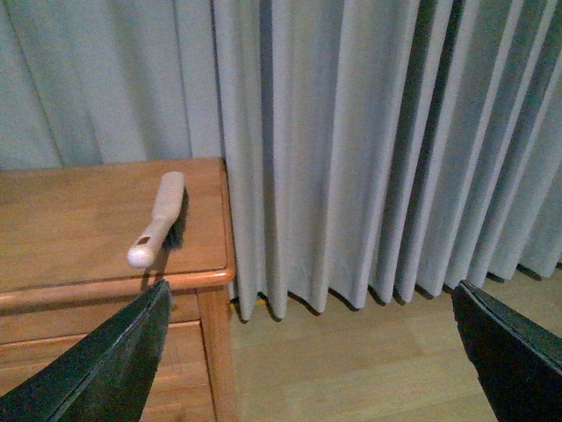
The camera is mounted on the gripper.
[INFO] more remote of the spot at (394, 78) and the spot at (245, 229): the spot at (245, 229)
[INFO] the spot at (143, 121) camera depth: 77.4 centimeters
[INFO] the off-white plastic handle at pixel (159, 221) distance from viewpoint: 43.8 centimeters
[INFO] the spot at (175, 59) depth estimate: 72.8 centimeters
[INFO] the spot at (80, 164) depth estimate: 79.0 centimeters
